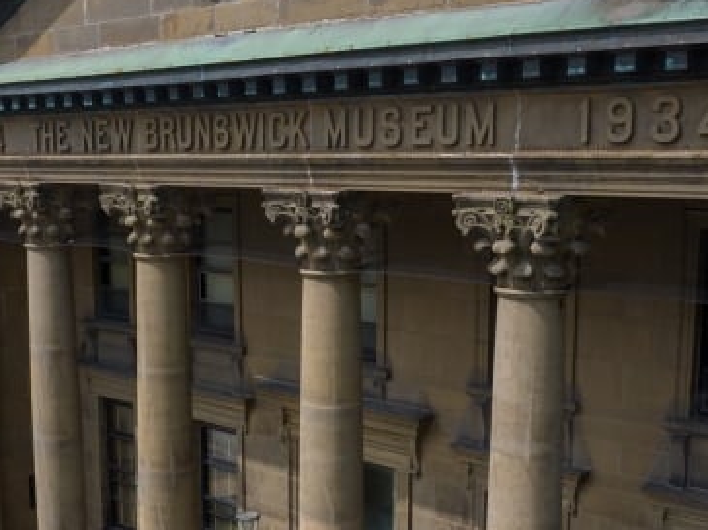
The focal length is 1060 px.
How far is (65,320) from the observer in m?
18.1

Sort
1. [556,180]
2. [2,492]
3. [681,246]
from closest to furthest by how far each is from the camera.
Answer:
1. [556,180]
2. [681,246]
3. [2,492]

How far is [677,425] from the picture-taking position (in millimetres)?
13295

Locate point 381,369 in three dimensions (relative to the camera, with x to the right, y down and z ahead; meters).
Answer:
(0.42, 1.63, 16.42)

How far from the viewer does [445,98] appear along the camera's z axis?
11808mm

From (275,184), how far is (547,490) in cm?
512

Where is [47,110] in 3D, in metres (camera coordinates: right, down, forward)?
(-4.81, -2.42, 16.69)

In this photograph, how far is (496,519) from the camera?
1203 cm

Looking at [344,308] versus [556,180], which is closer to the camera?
[556,180]

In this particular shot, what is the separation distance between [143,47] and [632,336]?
26.2ft

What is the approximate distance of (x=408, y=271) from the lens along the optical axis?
625 inches

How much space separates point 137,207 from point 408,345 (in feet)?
15.0

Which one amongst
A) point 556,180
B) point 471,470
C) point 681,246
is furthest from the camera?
point 471,470

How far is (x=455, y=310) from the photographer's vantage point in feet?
51.0

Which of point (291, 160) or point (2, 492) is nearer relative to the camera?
point (291, 160)

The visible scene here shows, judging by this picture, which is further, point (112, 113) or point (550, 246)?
point (112, 113)

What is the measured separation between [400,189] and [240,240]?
644cm

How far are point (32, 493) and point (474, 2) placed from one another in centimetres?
1537

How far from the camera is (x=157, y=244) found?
51.5 feet

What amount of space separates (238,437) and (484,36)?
10.1 metres

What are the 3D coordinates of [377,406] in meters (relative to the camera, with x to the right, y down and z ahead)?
(0.36, 2.21, 16.39)

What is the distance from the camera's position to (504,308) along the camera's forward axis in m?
11.8

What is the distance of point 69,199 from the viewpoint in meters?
17.6
